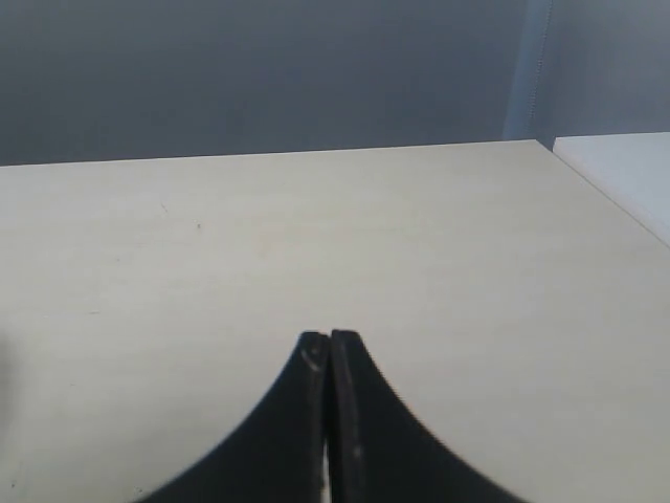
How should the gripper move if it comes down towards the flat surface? Slowly, stopping at light contact.
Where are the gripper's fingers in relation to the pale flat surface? The gripper's fingers are in front of the pale flat surface, at the near edge of the view.
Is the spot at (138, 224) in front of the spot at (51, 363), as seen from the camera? no
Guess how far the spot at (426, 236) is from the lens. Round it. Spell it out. forty-seven centimetres
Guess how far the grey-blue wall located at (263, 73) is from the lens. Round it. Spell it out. eighty-eight centimetres
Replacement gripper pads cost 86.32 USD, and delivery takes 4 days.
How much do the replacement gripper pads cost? 86.32 USD
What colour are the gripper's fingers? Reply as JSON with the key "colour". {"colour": "black"}
